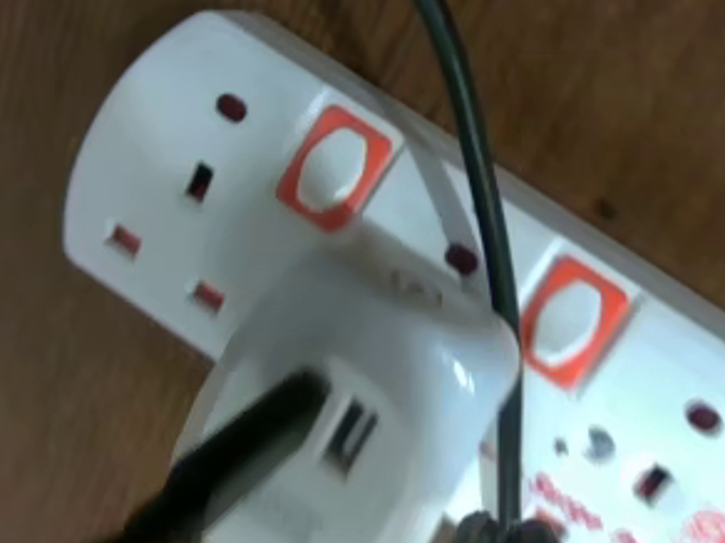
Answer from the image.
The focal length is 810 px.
I'd like the distance from the camera to the surface at (659, 524).
a. 23.1 cm b. 6.4 cm c. 9.8 cm d. 15.0 cm
d. 15.0 cm
If you stretched a string from the surface at (544, 219) straight to the surface at (180, 412), how long would it be?
a. 12.3 cm b. 25.7 cm
a. 12.3 cm
Can you see whether the surface at (522, 177) or the surface at (180, 412) is farther from the camera?
a. the surface at (180, 412) b. the surface at (522, 177)
a. the surface at (180, 412)
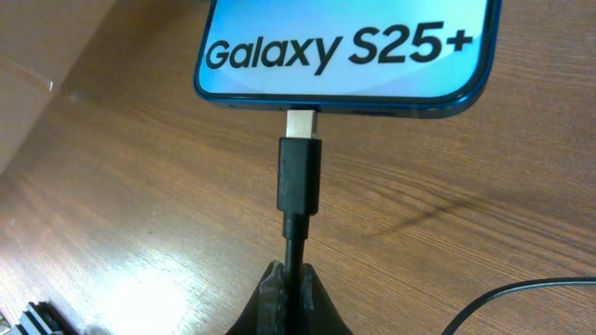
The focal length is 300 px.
I'd like the distance from the camera to the surface at (336, 20).
a. 1.7 cm b. 0.8 cm c. 7.2 cm d. 3.5 cm
c. 7.2 cm
If you stretched a string from the surface at (164, 233) straight to the surface at (438, 51), how long would it be?
a. 294.8 cm b. 81.9 cm c. 155.4 cm d. 43.2 cm
d. 43.2 cm
Can you see whether the surface at (17, 72) or the surface at (385, 274) is farther from the camera?
a. the surface at (17, 72) b. the surface at (385, 274)
a. the surface at (17, 72)
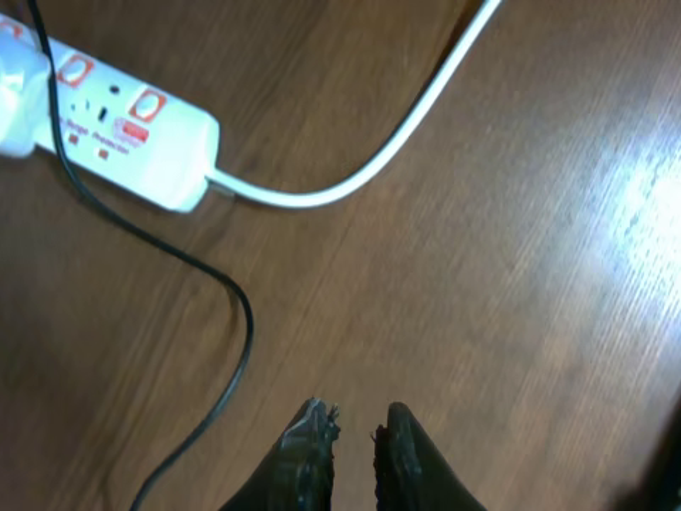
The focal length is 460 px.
I'd like the distance from the camera to the surface at (60, 66).
a. 29.8 cm b. 55.7 cm
a. 29.8 cm
If you stretched a string from the surface at (73, 339) straight to the surface at (112, 34), how long would it be?
a. 21.2 cm b. 30.5 cm
a. 21.2 cm
